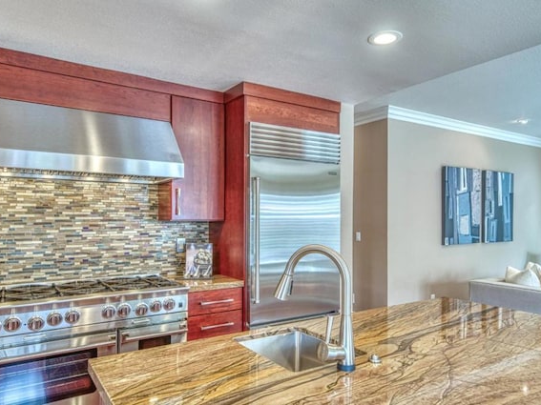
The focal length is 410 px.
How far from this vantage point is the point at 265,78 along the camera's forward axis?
2948mm

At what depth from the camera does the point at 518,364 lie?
1.38 metres

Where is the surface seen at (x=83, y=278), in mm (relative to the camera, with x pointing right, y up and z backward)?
(-1338, -546, -2928)

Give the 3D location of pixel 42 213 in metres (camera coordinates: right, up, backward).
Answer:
(-1.56, -0.08, -2.80)

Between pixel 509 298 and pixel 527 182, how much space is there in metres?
3.43

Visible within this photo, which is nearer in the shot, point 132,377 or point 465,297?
point 132,377

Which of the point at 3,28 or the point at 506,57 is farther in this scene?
the point at 506,57

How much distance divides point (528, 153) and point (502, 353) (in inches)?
238

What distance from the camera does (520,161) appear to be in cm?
629

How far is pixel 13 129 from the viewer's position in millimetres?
2416

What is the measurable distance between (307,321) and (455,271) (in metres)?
4.11

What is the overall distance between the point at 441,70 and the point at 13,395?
3.18 m

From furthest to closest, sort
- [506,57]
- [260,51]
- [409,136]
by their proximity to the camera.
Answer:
1. [409,136]
2. [506,57]
3. [260,51]

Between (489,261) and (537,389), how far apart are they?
5.13 m

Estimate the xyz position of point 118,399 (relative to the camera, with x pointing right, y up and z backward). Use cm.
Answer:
(-41, -53, -110)

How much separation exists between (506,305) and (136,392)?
3758 mm

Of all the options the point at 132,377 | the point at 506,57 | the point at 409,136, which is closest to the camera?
the point at 132,377

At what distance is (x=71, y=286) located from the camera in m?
2.72

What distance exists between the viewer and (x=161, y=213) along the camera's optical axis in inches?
126

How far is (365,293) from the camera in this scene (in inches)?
196

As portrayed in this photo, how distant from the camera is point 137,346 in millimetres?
2583

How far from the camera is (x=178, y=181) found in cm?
306

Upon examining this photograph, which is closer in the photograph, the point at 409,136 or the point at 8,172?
the point at 8,172
